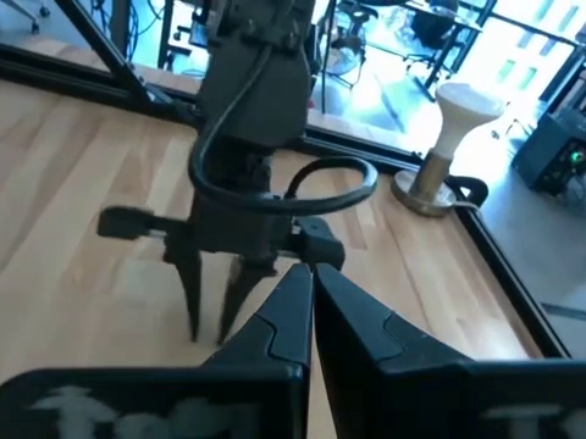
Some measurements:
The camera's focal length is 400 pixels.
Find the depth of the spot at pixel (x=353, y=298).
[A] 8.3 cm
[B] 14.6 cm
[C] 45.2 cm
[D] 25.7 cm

A

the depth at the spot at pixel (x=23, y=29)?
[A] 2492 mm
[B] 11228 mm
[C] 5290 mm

A

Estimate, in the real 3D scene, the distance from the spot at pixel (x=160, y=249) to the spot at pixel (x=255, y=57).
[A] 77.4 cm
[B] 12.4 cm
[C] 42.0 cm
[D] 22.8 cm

D

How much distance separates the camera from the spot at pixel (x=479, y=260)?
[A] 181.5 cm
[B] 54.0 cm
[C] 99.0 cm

B

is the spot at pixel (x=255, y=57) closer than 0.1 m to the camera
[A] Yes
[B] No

B

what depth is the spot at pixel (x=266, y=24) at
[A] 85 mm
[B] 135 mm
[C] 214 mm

C

